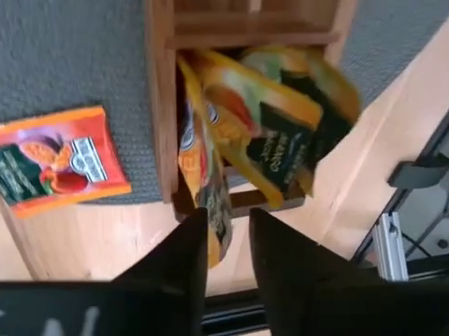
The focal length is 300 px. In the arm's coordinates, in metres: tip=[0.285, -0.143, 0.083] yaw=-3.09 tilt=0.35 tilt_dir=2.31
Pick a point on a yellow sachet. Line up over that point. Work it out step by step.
Yellow sachet: pixel (214, 219)
Spot straight below the gripper: (225, 212)
Offset right in the image: about -0.004 m
Offset up in the image: about -0.003 m
Image right, in the arm's axes = (cos(yaw), sin(yaw)) = (cos(-3.09), sin(-3.09)) = (-0.999, -0.052)
Image up, in the arm's axes = (-sin(yaw), cos(yaw)) = (0.052, -0.999)
Move = offset right * image right + offset up * image up = -0.004 * (-0.999, -0.052) + (-0.003) * (0.052, -0.999) = (0.004, 0.003) m
Target = tip + move = (0.285, -0.143) + (0.004, 0.003) = (0.289, -0.140) m
Distance to move = sqrt(0.004^2 + 0.003^2) = 0.005 m
Lined up before moving (within 0.02 m)? 0.005 < 0.02, so yes
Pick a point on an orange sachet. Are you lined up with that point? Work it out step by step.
Orange sachet: pixel (46, 159)
Spot straight below the gripper: (225, 212)
Offset right in the image: about -0.084 m
Offset up in the image: about -0.018 m (measured parallel to the ground, though from here the point appears above the landing spot)
Image right, in the arm's axes = (cos(yaw), sin(yaw)) = (cos(-3.09), sin(-3.09)) = (-0.999, -0.052)
Image up, in the arm's axes = (-sin(yaw), cos(yaw)) = (0.052, -0.999)
Move = offset right * image right + offset up * image up = -0.084 * (-0.999, -0.052) + (-0.018) * (0.052, -0.999) = (0.083, 0.022) m
Target = tip + move = (0.285, -0.143) + (0.083, 0.022) = (0.368, -0.121) m
Distance to move = sqrt(0.083^2 + 0.022^2) = 0.086 m
Lined up (within 0.02 m)? 0.086 >= 0.02, so no
